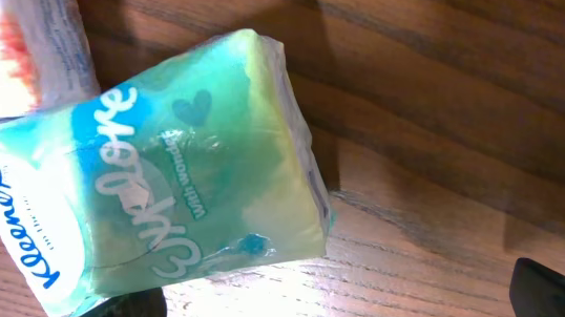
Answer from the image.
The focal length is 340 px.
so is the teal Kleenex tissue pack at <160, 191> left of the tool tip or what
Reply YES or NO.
YES
